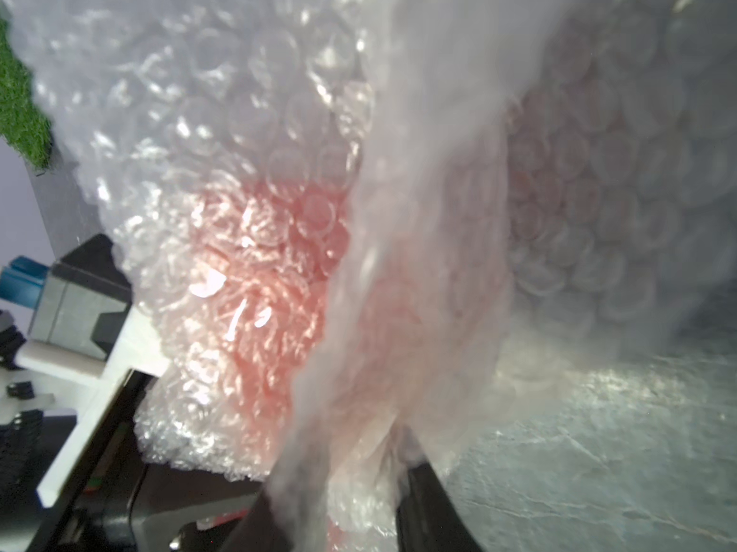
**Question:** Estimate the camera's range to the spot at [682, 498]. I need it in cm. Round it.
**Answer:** approximately 11 cm

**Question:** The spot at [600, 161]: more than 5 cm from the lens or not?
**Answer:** yes

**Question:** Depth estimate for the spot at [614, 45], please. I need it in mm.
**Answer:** approximately 93 mm

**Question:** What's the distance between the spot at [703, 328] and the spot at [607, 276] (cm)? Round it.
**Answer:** approximately 3 cm

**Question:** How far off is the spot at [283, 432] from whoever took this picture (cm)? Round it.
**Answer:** approximately 10 cm

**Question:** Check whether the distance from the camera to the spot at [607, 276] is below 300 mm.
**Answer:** yes

